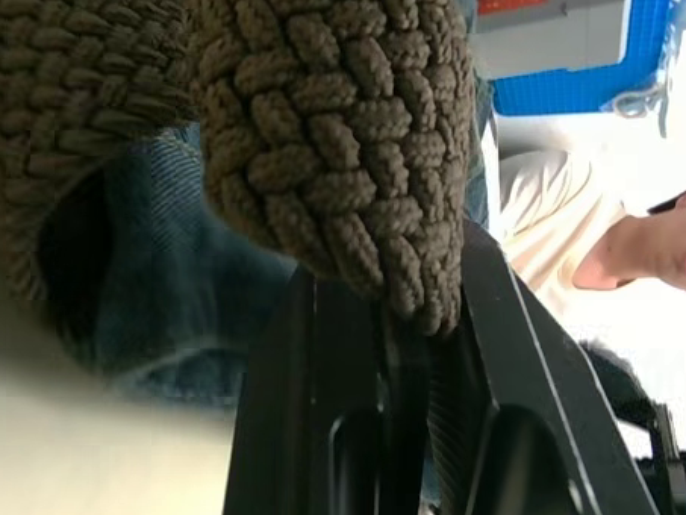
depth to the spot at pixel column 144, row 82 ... 8 centimeters
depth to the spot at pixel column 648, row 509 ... 6 centimeters
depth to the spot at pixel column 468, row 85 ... 6 centimeters
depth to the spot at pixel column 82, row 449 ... 11 centimeters
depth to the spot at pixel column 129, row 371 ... 12 centimeters
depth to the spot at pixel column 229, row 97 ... 6 centimeters
